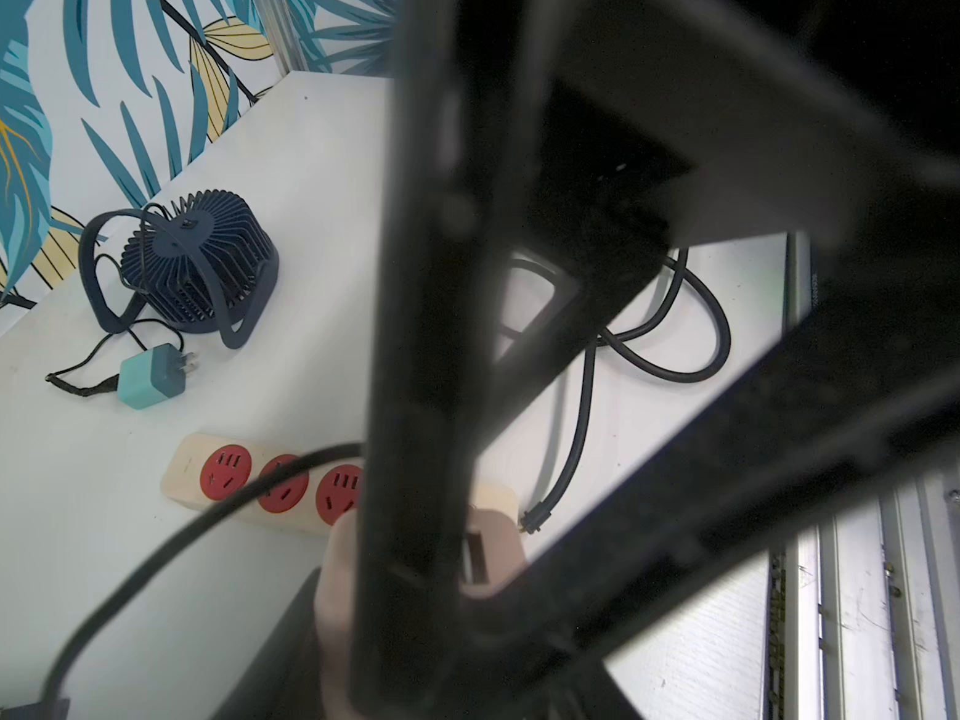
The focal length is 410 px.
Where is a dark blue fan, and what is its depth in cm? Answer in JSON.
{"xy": [199, 261], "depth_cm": 36.3}
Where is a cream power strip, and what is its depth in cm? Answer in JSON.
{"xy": [215, 464], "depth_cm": 29.5}
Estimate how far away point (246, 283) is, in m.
0.390
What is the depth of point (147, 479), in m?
0.331
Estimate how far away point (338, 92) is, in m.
0.637
